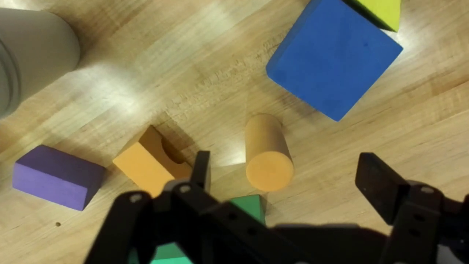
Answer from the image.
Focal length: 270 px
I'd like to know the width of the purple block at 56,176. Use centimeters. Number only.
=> 5.1
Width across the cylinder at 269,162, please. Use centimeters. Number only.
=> 3.5
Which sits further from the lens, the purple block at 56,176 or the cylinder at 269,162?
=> purple block
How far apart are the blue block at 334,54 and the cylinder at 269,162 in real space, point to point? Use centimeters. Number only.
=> 9.6
